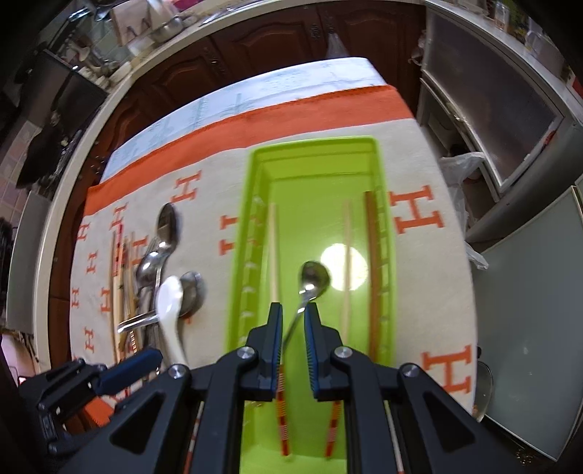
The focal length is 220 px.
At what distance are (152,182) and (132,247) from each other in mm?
106

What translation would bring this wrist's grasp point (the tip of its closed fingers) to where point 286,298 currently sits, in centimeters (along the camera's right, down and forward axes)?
(-0.6, 0.3, 5.8)

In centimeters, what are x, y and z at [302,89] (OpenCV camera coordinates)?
(1.6, -24.6, 27.5)

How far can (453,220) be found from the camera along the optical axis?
16.1 centimetres

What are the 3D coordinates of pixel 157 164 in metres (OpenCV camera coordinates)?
(-0.223, -0.144, 0.302)

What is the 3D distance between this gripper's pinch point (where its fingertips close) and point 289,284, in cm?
6.1

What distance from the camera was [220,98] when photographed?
0.325 m

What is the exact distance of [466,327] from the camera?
0.133 m

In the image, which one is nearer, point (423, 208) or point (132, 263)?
point (423, 208)

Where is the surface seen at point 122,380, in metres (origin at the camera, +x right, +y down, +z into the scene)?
(-0.103, 0.078, 0.089)

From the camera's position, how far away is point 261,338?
9.0 centimetres

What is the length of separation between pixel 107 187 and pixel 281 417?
517 millimetres

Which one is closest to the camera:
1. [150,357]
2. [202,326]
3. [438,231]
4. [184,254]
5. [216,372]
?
[216,372]

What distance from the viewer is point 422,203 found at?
6.92 inches

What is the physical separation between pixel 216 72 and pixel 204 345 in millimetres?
851

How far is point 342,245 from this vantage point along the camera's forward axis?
18.7 centimetres

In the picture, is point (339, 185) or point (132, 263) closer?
point (339, 185)

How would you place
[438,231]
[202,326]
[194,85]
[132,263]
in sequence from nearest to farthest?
1. [438,231]
2. [202,326]
3. [132,263]
4. [194,85]

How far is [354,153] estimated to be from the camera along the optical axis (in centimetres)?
18.1

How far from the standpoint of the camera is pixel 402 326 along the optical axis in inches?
6.12

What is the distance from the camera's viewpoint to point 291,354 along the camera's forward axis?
17.1 cm

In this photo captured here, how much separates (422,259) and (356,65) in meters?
0.343

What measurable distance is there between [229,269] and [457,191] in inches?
26.79

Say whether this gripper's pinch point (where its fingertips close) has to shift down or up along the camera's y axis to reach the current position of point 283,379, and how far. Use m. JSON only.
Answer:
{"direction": "down", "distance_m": 0.070}

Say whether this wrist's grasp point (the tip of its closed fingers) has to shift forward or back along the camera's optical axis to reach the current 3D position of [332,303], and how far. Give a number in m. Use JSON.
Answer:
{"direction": "forward", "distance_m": 0.046}

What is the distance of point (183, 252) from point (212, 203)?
0.064m
